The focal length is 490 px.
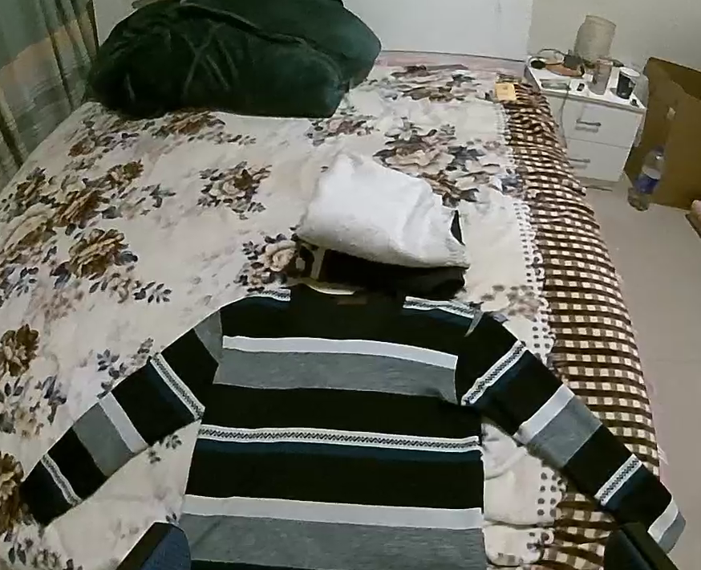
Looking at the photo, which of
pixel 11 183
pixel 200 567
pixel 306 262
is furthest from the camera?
pixel 11 183

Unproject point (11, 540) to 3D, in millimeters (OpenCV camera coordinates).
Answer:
(-602, 393, 618)

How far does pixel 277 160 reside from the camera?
124.6 centimetres

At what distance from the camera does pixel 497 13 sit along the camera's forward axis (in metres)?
1.738

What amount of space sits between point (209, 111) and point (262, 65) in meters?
0.219

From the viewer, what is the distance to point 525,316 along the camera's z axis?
33.06 inches

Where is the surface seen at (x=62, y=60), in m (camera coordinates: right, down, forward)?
(-1.241, -1.030, 1.718)

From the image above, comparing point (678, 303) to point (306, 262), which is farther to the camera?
point (678, 303)

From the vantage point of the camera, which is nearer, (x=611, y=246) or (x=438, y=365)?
(x=438, y=365)

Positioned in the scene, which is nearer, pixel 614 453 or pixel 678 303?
pixel 614 453

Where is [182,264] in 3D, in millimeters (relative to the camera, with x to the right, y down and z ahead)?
(-347, -52, 987)

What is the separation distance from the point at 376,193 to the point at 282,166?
0.418 m

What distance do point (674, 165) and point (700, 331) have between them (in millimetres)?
747

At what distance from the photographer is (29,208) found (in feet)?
3.984

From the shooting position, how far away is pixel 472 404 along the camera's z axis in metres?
0.719

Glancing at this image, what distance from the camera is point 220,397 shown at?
759mm

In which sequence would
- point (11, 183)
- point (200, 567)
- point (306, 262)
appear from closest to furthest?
point (200, 567) → point (306, 262) → point (11, 183)

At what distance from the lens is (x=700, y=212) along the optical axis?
175.8 centimetres

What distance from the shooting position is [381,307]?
0.867 metres

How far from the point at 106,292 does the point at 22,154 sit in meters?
1.117

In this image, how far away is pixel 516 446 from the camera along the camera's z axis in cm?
67.3

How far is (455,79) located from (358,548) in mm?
1547

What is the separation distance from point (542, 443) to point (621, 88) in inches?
64.03
